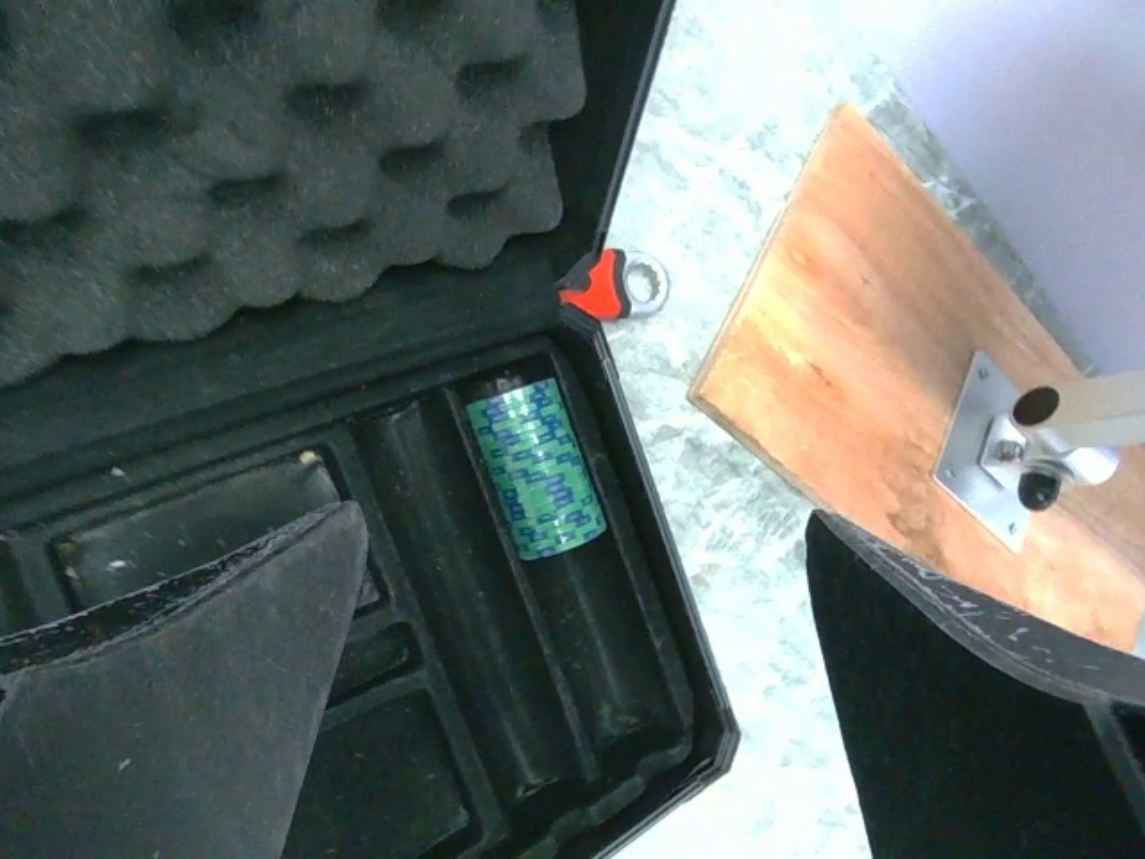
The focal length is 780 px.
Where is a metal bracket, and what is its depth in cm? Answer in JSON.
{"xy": [975, 473], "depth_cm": 49.8}
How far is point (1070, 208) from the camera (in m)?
0.52
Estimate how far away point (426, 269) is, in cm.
28.8
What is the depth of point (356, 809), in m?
0.30
